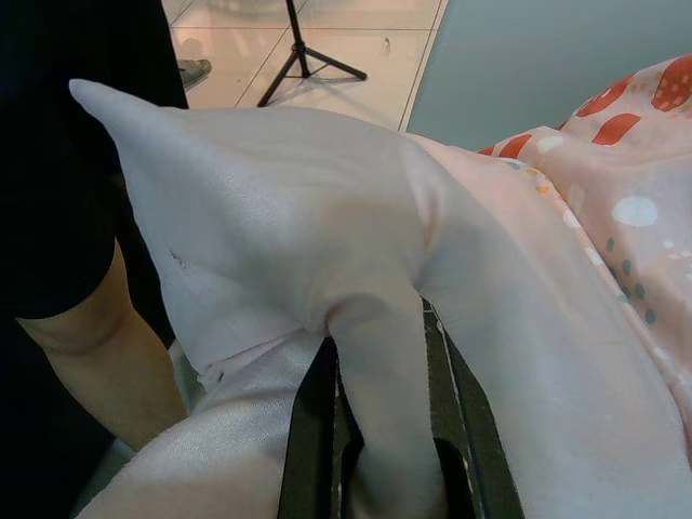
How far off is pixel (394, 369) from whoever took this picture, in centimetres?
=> 7.1 cm
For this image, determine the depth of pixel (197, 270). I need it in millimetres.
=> 122 mm
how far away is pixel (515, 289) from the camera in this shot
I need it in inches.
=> 4.4 in
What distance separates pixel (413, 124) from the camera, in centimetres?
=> 41.8 cm
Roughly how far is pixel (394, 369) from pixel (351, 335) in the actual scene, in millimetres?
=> 9 mm
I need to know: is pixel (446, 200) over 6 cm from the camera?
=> yes
